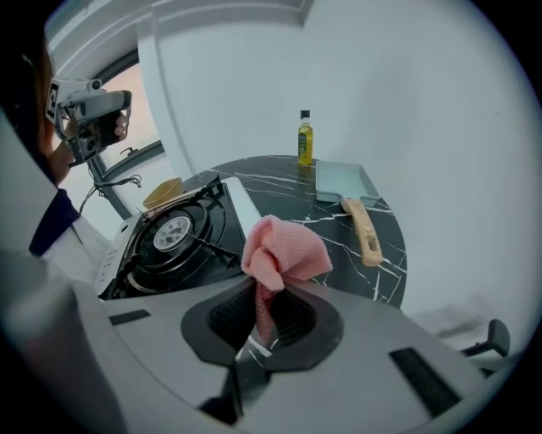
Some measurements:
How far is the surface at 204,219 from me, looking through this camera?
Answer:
About 0.169 m.
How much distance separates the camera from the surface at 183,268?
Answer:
About 0.124 m.
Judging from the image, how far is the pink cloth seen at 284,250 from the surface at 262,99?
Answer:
About 0.960 m.
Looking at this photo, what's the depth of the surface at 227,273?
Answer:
About 0.116 m.
